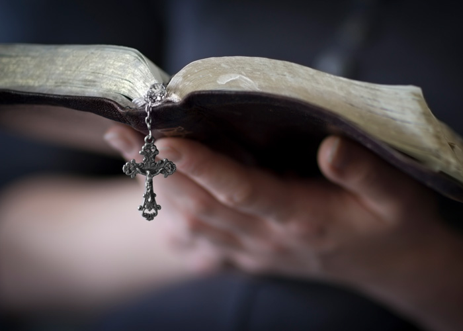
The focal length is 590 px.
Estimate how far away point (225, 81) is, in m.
0.260
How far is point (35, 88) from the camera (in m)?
0.290
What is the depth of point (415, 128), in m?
0.266
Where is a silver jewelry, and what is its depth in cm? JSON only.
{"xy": [150, 155], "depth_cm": 28.8}
